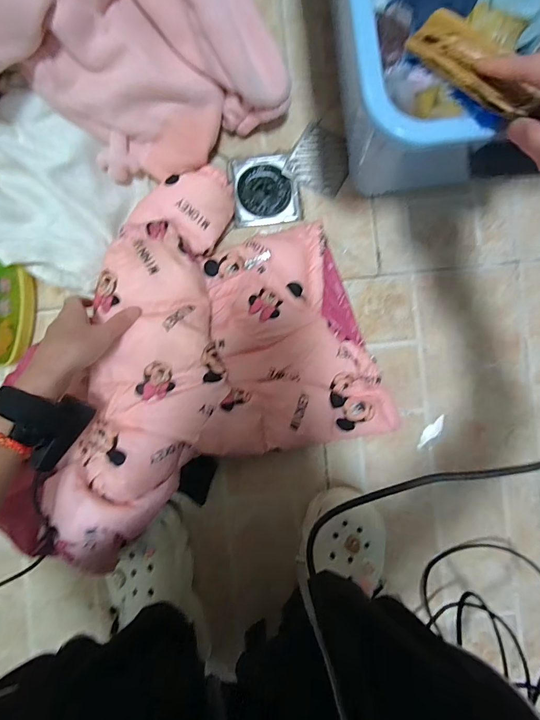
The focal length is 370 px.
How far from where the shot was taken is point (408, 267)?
53.8 cm

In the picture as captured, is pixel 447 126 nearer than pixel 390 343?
Yes

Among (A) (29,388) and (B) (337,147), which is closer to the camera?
(A) (29,388)

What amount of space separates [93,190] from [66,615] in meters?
0.617

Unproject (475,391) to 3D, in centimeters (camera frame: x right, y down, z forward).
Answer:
(30.0, 4.4, 55.5)

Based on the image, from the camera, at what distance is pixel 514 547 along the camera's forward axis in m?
0.564

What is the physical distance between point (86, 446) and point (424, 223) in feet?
1.801

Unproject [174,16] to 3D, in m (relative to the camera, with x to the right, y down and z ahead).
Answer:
(-0.121, -0.433, 0.433)

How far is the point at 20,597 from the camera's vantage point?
1.875 feet

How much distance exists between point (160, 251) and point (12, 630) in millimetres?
604

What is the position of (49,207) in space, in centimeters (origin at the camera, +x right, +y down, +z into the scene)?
(-28.8, -20.0, 46.6)

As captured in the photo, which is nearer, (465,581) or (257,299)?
(257,299)

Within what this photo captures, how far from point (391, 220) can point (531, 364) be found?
0.966 ft

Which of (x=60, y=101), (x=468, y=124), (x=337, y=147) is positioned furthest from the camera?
(x=337, y=147)

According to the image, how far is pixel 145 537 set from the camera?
19.27 inches

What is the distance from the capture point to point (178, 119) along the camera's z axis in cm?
45.7

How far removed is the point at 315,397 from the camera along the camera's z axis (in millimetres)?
479

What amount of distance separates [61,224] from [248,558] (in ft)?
1.726

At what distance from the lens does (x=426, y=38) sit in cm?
28.0

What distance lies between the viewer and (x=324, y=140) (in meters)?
0.529

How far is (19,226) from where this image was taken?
0.459 metres

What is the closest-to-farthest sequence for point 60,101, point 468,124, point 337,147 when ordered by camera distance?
point 468,124, point 60,101, point 337,147

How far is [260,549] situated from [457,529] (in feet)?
0.935
